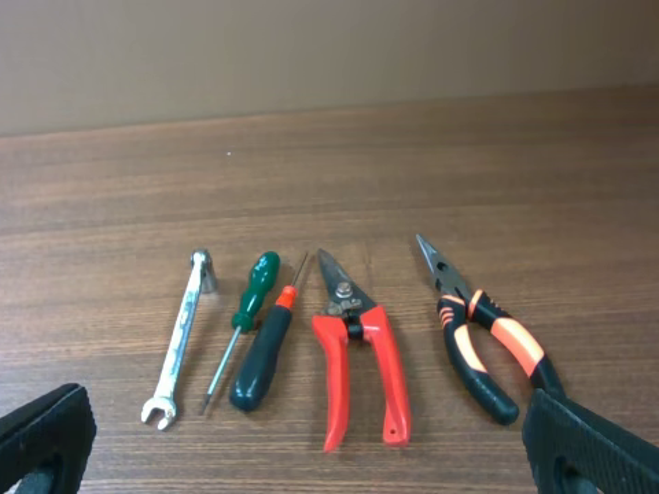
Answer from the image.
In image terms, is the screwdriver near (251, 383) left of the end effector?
yes
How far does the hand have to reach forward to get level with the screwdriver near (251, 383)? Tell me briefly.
Approximately 13.1 centimetres.
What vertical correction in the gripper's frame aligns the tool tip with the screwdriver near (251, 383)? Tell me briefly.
The gripper should go 11.0 centimetres down.
